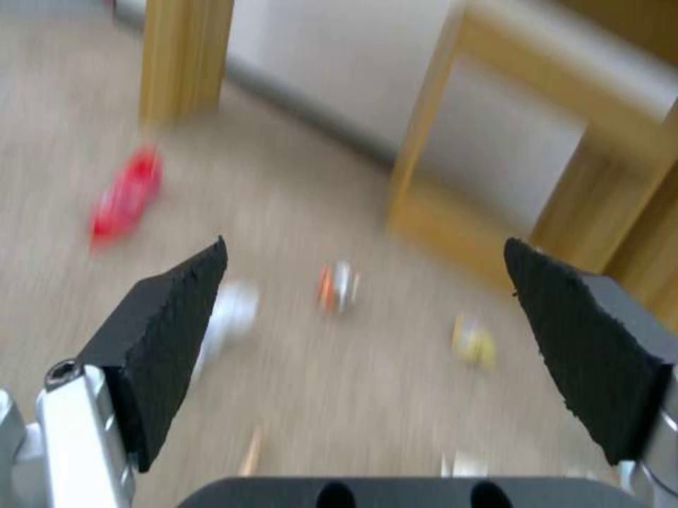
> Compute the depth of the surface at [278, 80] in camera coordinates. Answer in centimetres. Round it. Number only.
141
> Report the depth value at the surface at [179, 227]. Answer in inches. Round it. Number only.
26
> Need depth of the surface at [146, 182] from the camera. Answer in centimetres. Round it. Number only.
66
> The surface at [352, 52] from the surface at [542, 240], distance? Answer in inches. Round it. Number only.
35
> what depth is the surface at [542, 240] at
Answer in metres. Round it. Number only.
1.23
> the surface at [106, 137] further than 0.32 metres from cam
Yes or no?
Yes
